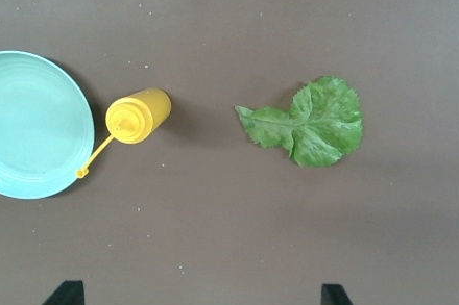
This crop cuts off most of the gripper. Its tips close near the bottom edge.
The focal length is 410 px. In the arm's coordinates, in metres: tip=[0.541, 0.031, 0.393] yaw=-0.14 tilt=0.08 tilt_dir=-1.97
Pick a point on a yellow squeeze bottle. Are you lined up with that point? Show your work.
Yellow squeeze bottle: at (134, 116)
Going straight down, the gripper lands at: (228, 134)
Offset right in the image: about -0.088 m
Offset up in the image: about 0.044 m
Image right, in the arm's axes = (cos(yaw), sin(yaw)) = (cos(-0.14), sin(-0.14)) = (0.990, -0.140)
Image up, in the arm's axes = (-sin(yaw), cos(yaw)) = (0.140, 0.990)
Move = offset right * image right + offset up * image up = -0.088 * (0.990, -0.140) + 0.044 * (0.140, 0.990) = (-0.081, 0.056) m
Target = tip + move = (0.541, 0.031) + (-0.081, 0.056) = (0.460, 0.087) m
Length of the move = sqrt((-0.081)^2 + 0.056^2) = 0.098 m
Lined up (within 0.02 m)? 0.098 >= 0.02, so no
